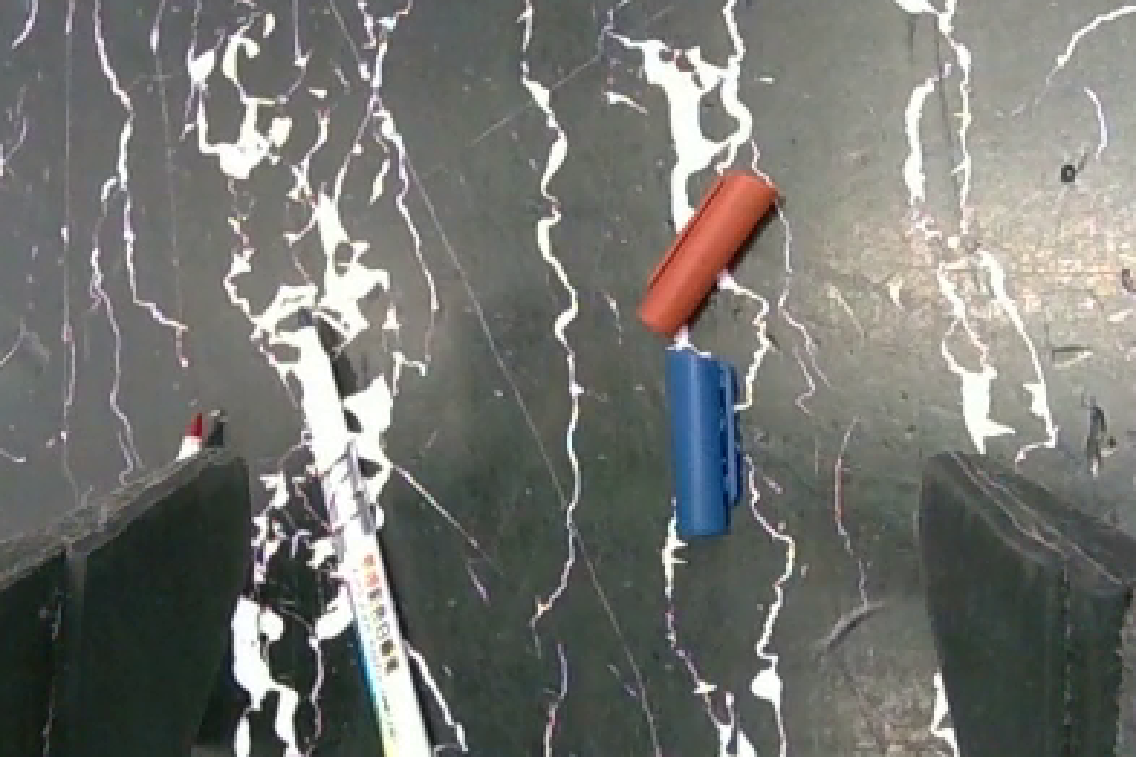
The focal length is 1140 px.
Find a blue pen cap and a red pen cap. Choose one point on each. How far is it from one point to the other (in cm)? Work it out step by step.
Blue pen cap: at (703, 382), depth ≈ 25.6 cm
Red pen cap: at (741, 200), depth ≈ 25.5 cm
Difference across the image ≈ 4.2 cm
Depth difference = 25.6 − 25.5 = 0.1 cm
Straight-line distance = √(difference across the image² + depth difference²) = √(4.2² + 0.1²) = 4.2 cm
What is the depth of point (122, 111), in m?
0.327
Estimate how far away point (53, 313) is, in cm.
33.2
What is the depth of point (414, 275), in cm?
29.3
